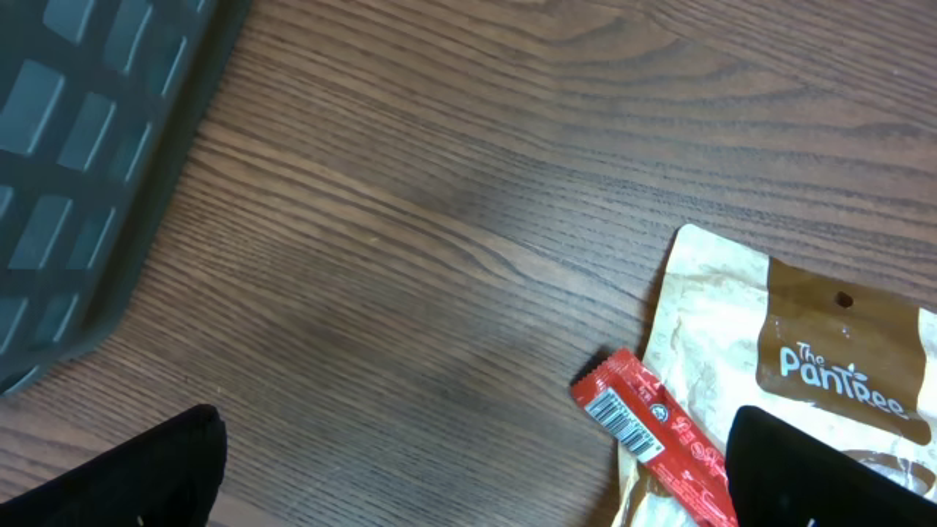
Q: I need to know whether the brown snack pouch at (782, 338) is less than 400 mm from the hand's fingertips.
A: yes
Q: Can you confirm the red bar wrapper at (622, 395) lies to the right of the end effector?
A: yes
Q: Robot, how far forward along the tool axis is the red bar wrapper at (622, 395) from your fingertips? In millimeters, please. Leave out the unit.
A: 90
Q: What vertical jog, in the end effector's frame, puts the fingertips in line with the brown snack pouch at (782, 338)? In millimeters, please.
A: 47 down
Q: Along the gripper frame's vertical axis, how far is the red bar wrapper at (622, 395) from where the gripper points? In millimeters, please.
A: 70 down
